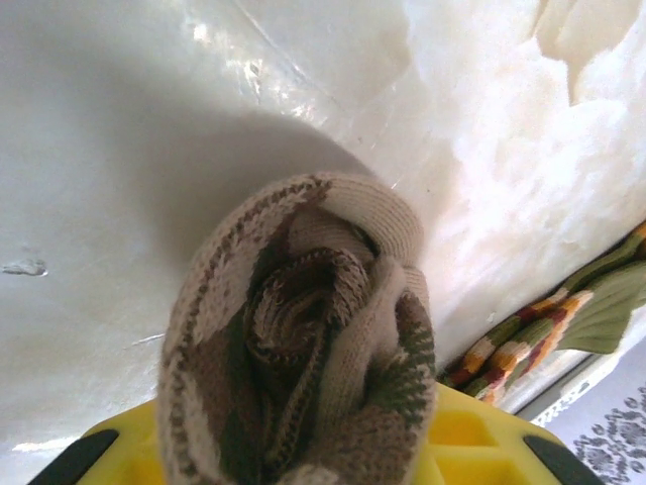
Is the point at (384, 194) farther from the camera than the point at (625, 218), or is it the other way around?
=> The point at (625, 218).
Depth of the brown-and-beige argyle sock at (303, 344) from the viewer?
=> 8 cm.
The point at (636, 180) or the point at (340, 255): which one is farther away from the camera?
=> The point at (636, 180).
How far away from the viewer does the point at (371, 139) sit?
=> 8 cm.
